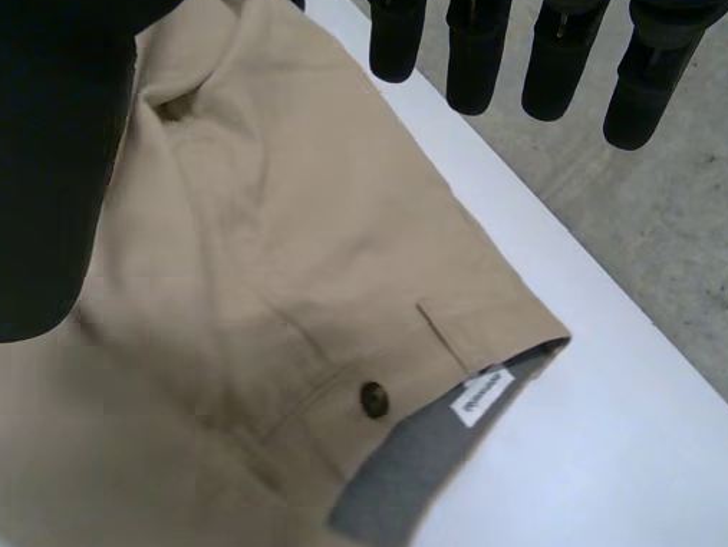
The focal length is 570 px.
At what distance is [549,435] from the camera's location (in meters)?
0.36

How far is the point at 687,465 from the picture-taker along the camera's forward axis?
431mm

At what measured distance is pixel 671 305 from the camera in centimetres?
59.6

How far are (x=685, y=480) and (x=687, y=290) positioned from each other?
9.42 inches

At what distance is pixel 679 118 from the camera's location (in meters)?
0.57

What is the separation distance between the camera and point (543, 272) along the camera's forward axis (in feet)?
1.79

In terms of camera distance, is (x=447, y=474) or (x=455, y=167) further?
(x=455, y=167)

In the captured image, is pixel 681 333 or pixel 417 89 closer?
pixel 681 333

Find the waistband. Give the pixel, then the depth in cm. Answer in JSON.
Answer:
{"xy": [415, 474], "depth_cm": 27.5}

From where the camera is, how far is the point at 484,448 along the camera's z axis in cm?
32.1

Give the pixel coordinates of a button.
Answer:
[372, 399]

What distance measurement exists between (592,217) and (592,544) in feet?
1.36

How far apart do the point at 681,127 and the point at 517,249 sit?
0.696ft

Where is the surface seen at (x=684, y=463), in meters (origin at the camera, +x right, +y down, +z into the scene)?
(0.251, 0.148, 0.430)

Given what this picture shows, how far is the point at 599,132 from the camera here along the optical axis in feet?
2.04

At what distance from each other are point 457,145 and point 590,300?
0.23m

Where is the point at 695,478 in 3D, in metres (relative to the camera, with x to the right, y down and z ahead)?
(0.256, 0.159, 0.423)

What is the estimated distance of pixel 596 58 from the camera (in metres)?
0.61

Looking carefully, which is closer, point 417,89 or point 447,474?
point 447,474
